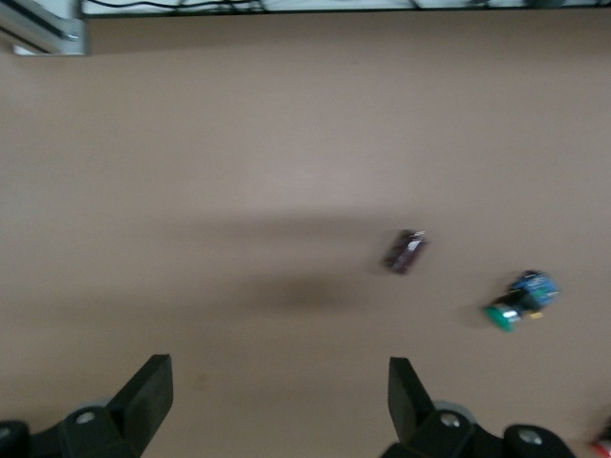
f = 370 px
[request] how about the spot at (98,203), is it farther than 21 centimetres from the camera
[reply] yep
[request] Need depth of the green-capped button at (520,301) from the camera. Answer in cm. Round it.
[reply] 44 centimetres
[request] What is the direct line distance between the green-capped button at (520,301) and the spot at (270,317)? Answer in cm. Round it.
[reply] 30 centimetres
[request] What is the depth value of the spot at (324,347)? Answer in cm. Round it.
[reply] 47 centimetres
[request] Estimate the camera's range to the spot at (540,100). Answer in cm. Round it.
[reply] 44 centimetres
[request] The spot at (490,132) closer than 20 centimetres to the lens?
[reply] nope
